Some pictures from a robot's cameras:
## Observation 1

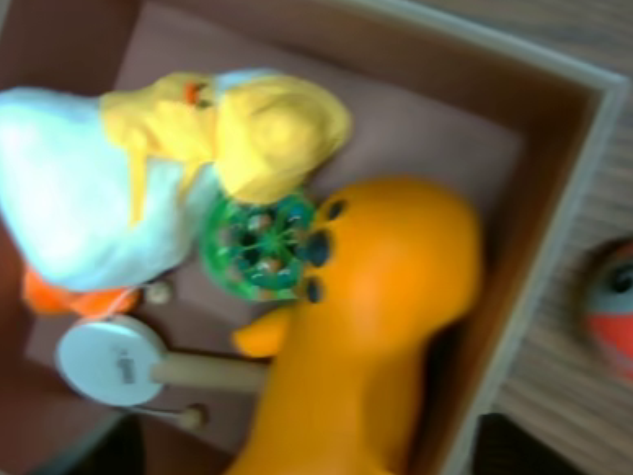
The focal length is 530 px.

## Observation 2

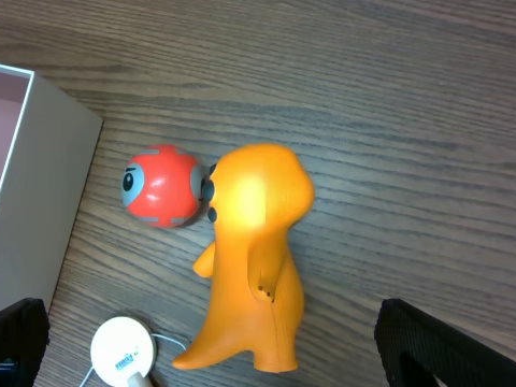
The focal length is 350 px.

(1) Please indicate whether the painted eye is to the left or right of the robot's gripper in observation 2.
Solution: left
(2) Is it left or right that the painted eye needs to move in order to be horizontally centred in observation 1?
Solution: left
